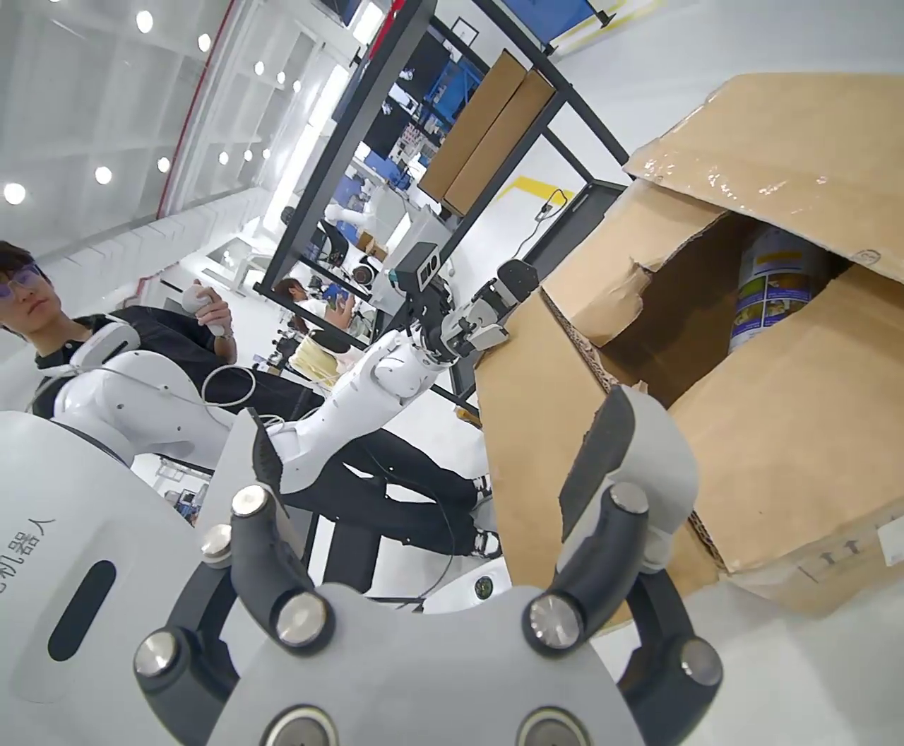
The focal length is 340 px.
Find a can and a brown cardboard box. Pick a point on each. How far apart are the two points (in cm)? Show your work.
Can: pixel (782, 270), depth ≈ 24.5 cm
Brown cardboard box: pixel (503, 78), depth ≈ 64.2 cm
Offset across the image ≈ 53.2 cm
Depth offset = 64.2 - 24.5 = 39.7 cm
Distance = sqrt(offset across the image^2 + depth offset^2) = sqrt(53.2^2 + 39.7^2) = 66.4 cm
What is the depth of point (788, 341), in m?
0.17
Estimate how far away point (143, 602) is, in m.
0.25
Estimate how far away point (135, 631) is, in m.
0.24
